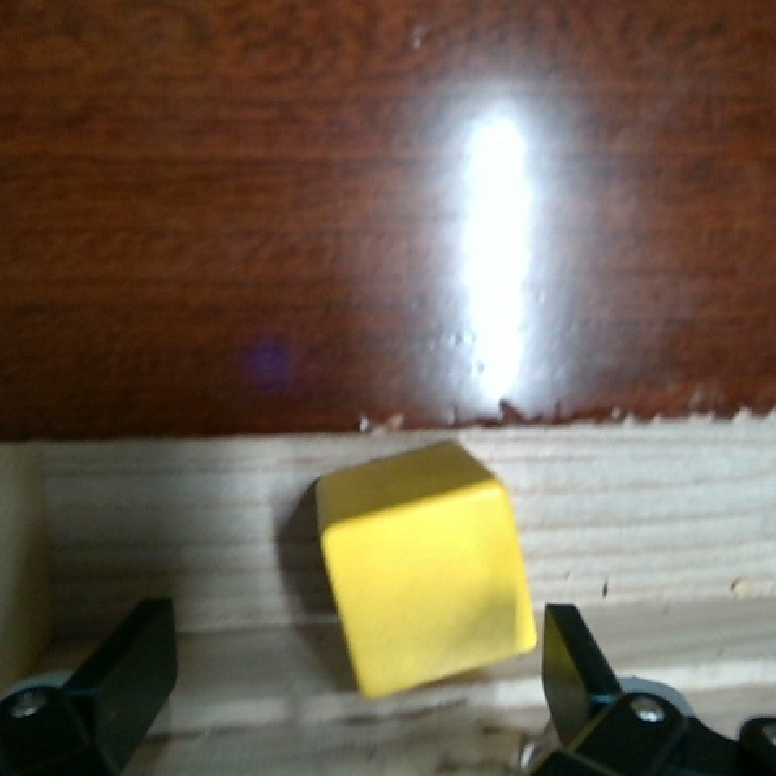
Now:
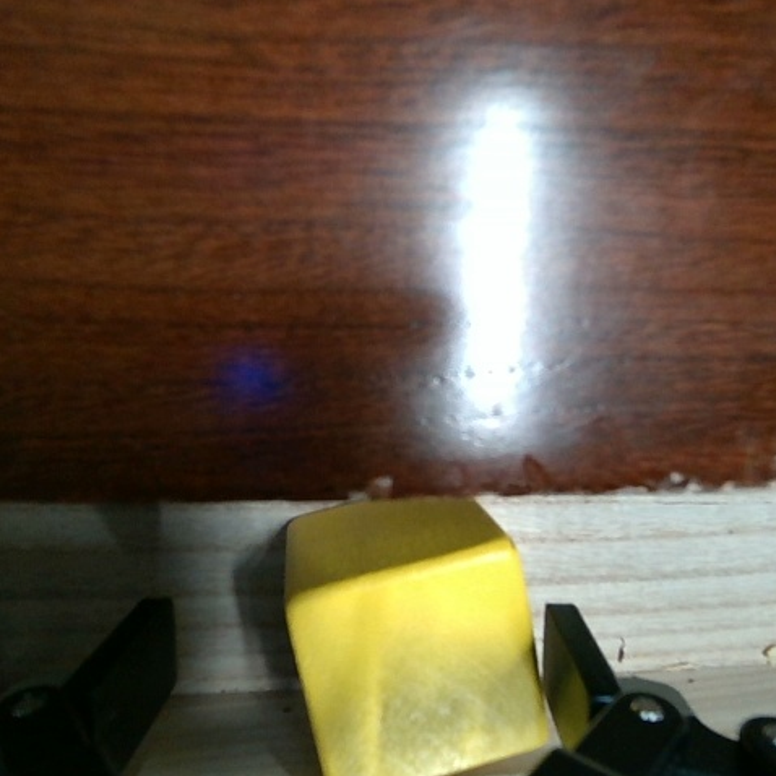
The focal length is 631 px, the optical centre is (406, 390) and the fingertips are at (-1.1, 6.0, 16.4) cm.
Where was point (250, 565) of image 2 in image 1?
[285, 517]
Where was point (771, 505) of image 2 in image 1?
[732, 459]
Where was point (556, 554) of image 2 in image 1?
[545, 503]
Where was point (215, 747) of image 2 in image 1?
[263, 665]
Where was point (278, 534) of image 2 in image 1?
[307, 491]
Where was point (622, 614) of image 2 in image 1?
[605, 554]
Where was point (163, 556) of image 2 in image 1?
[212, 510]
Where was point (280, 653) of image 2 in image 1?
[312, 591]
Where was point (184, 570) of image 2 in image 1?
[230, 523]
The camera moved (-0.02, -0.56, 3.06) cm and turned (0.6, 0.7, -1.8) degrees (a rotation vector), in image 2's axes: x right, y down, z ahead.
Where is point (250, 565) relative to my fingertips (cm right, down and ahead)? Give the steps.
Match in image 1: (285, 517)
Lens distortion: small
Without the rotation = (285, 517) rotated by (-0.6, -0.7, 1.8) degrees = (273, 520)
Shift in y = 520 − 565 = -45 px
Pixels from centre = 520 − 390 = 130 px
Depth = (focal length × move down − pixels from centre × move ahead) / shift = (631 × (-0.56) − 130 × 3.06) / (-45) = (-353.36 − 397.8) / (-45) = -751.16 / (-45) = 16.7 cm
Right of the camera = (x − centre x) × depth / focal length = (250 − 406) × 16.7 / 631 = -4.1 cm
Down from the camera = (y − centre y) × depth / focal length = (565 − 390) × 16.7 / 631 = 4.6 cm
From the fingertips = (right, down, depth) − fingertips = (-4.1, 4.6, 16.7) − (-1.1, 6.0, 16.4) = (-3.0, -1.4, 0.3) cm
Between the fingers? maybe
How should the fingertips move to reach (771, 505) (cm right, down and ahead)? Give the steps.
Match in image 1: (732, 459)
Lens distortion: small
Without the rotation = (732, 459) rotated by (-0.6, -0.7, 1.8) degrees = (720, 475)
Shift in x = 720 − 771 = -51 px
Pixels from centre = 720 − 406 = 314 px
Depth = (focal length × move right − pixels from centre × move ahead) / shift = (631 × (-0.02) − 314 × 3.06) / (-51) = (-12.62 − 960.84) / (-51) = -973.46 / (-51) = 19.1 cm
Right of the camera ≈ 11.2 cm
Down from the camera ≈ 3.5 cm
From the fingertips = (right, down, depth) − fingertips = (11.2, 3.5, 19.1) − (-1.1, 6.0, 16.4) = (12.3, -2.5, 2.7) cm
Between the fingers? no
